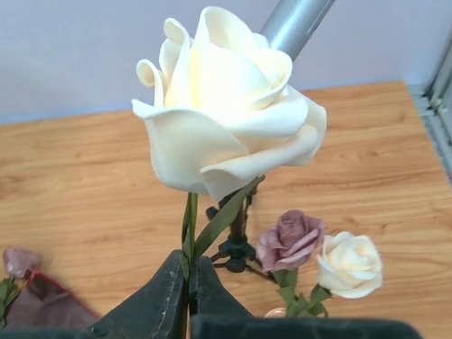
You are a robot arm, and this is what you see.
the small cream rose at (350, 263) width	0.04 m
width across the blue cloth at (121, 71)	Not in frame
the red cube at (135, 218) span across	Not in the image
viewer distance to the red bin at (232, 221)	Not visible
